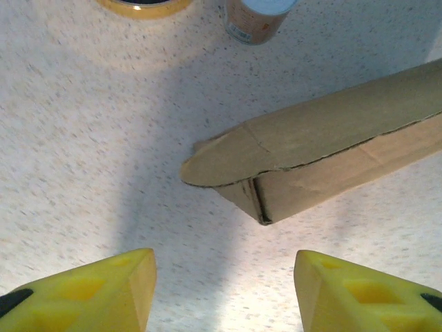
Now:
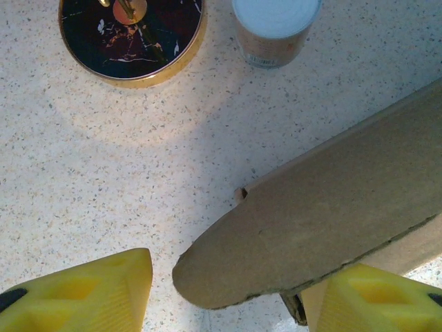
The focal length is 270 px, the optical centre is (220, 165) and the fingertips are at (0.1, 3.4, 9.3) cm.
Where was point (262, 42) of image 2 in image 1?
[246, 12]
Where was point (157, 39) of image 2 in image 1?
out of view
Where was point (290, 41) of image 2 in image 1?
[267, 21]
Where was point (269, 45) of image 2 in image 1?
[250, 18]
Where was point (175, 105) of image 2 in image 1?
[155, 44]
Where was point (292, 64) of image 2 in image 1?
[262, 46]
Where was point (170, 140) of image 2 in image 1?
[142, 72]
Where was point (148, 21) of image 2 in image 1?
out of view
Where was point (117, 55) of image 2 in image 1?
out of view
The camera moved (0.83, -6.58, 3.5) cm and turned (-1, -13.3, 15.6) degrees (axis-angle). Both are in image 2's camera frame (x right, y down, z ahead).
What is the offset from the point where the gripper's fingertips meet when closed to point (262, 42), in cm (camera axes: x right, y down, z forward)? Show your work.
Match in image 1: (246, 12)
Lens distortion: small
Corrected for the turn = (246, 12) rotated by (1, 13.3, -15.6) degrees = (266, -9)
Parallax in y = -9 - 42 = -51 px
Pixels from centre = -9 - 165 = -174 px
Depth = (focal length · move down - pixels from centre · move ahead) / parallax = (270 · (-6.58) - (-174) · 3.5) / (-51) = (-1776.6 - (-609)) / (-51) = -1167.6 / (-51) = 22.9 cm
Right of the camera = (x - centre x) · depth / focal length = (262 - 220) · 22.9 / 270 = 3.6 cm
Down from the camera = (y - centre y) · depth / focal length = (42 - 165) · 22.9 / 270 = -10.4 cm
From the fingertips = (right, down, depth) - fingertips = (3.6, -10.4, 22.9) - (0.1, 3.4, 9.3) = (3.5, -13.8, 13.6) cm
Would closing now pinch that exact spot? no
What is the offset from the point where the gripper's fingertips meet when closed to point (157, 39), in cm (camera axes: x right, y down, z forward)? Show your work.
Match in image 1: out of view, so can't triangulate
Depth by eye ≈ 26.8 cm
Right of the camera = (x - centre x) · depth / focal length = (157 - 220) · 26.8 / 270 = -6.3 cm
Down from the camera = (y - centre y) · depth / focal length = (39 - 165) · 26.8 / 270 = -12.5 cm
From the fingertips = (right, down, depth) - fingertips = (-6.3, -12.5, 26.8) - (0.1, 3.4, 9.3) = (-6.4, -15.9, 17.5) cm
Would closing now pinch that exact spot? no
